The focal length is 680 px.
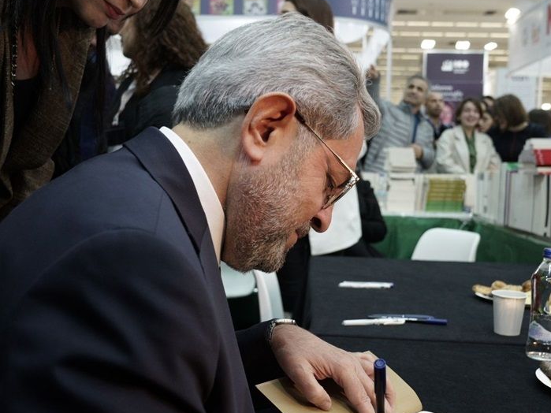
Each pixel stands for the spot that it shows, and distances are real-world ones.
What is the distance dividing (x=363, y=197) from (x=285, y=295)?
872 mm

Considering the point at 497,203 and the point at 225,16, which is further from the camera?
the point at 225,16

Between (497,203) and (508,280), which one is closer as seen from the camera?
(508,280)

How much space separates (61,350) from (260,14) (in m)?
6.56

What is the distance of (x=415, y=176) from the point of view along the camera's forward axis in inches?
182

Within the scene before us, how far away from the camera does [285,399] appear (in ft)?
3.48

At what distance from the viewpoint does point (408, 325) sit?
176 cm

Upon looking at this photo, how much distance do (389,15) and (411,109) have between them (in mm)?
2013

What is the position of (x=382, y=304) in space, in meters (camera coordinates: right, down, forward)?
(0.32, 0.30, 2.04)

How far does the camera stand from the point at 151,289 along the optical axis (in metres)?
0.64

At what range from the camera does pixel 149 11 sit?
2.41m

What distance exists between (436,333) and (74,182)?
1122 millimetres

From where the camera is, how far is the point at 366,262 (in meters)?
2.98

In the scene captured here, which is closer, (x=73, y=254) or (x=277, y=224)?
(x=73, y=254)

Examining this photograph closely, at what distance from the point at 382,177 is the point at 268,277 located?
2.27m

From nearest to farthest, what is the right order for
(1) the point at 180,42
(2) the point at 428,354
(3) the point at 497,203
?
(2) the point at 428,354 → (1) the point at 180,42 → (3) the point at 497,203

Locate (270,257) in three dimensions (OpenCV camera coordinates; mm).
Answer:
(-7, 78, 1034)

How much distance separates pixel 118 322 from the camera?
0.62 m

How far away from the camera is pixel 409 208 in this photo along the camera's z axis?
4597 mm

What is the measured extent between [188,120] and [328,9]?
6.53 feet

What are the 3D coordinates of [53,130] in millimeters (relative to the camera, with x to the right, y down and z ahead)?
(-551, -188, 1700)

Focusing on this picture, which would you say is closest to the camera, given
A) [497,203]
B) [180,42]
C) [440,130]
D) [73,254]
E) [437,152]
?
[73,254]

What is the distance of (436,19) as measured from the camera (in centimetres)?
1548
